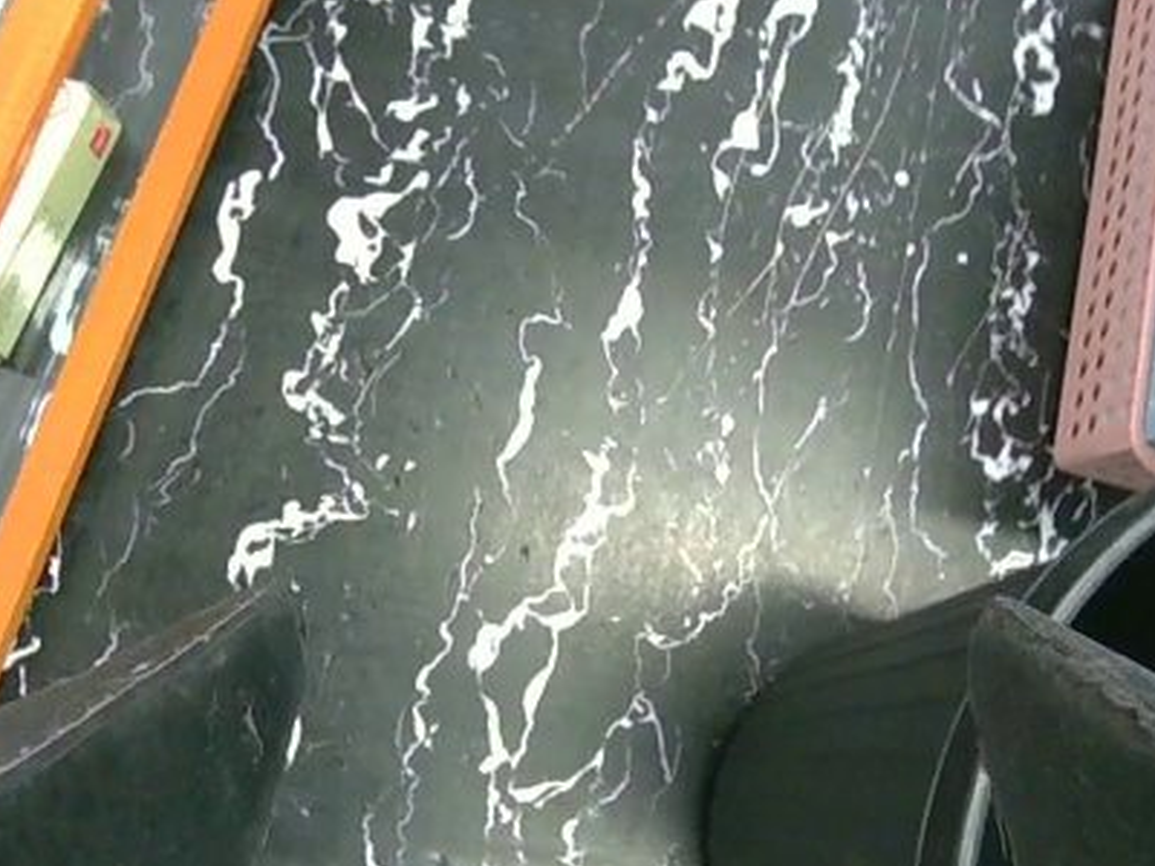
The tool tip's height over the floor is 0.349m.
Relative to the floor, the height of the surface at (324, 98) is 0.000m.
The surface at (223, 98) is 0.021m above the floor.
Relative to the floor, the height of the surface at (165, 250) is 0.018m.
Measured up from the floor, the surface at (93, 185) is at 0.021m.
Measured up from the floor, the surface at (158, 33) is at 0.016m.
